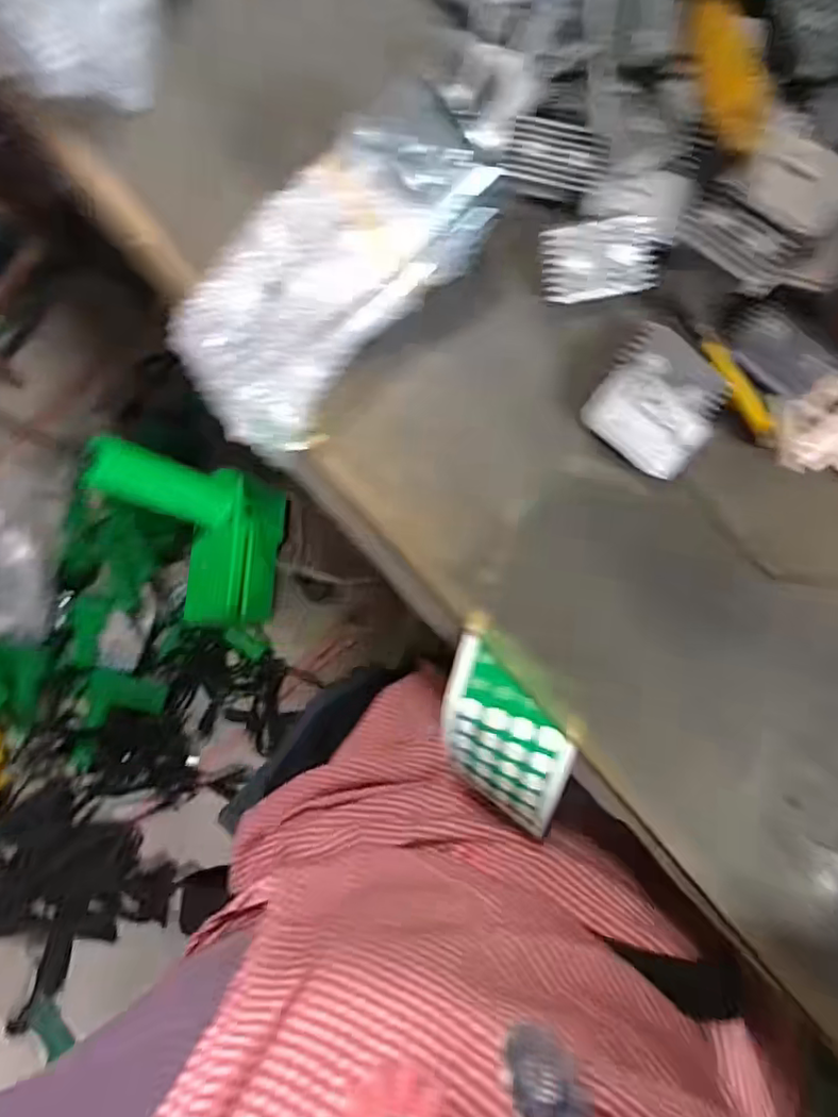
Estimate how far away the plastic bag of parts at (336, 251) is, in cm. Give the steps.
Endpoints: (460, 124), (207, 407)
Actual span ≈ 17.5 cm
Span in the image = √((460 − 207)² + (407 − 124)²) = 380 px
Focal length ≈ 630 px
Distance from the camera = focal length × actual span ÷ span in the image = 630 × 17.5 ÷ 380 = 29.0 cm
